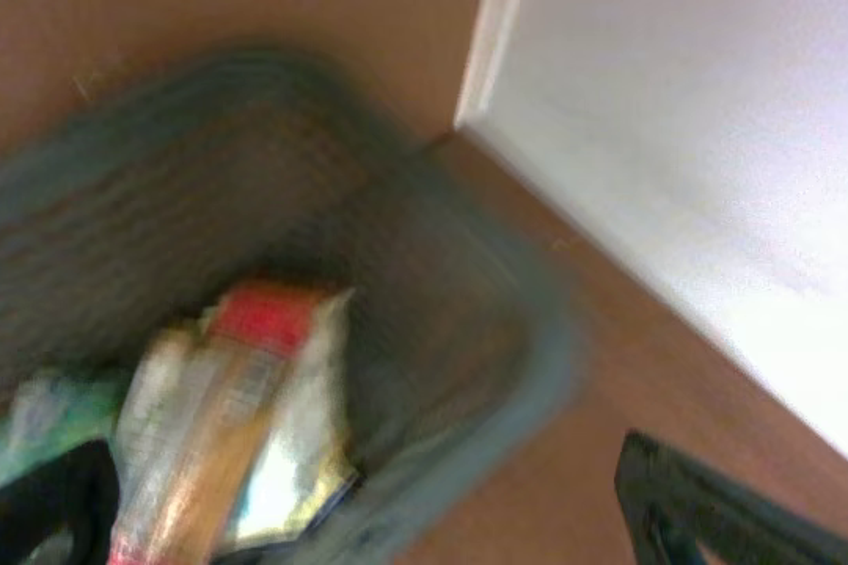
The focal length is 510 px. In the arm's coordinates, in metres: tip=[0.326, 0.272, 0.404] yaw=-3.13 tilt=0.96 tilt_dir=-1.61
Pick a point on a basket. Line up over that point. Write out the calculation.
Basket: at (234, 173)
Going straight down, the gripper lands at: (344, 517)
Offset right in the image ≈ -0.090 m
Offset up in the image ≈ 0.244 m
Image right, in the arm's axes = (cos(yaw), sin(yaw)) = (cos(-3.13), sin(-3.13)) = (-1.000, -0.012)
Image up, in the arm's axes = (-sin(yaw), cos(yaw)) = (0.012, -1.000)
Move = offset right × image right + offset up × image up = -0.090 × (-1.000, -0.012) + 0.244 × (0.012, -1.000) = (0.093, -0.243) m
Goal = tip + move = (0.326, 0.272) + (0.093, -0.243) = (0.419, 0.029) m
Distance to move = √(0.093² + (-0.243)²) = 0.260 m
Lined up before moving (within 0.02 m)? 0.260 ≥ 0.02, so no
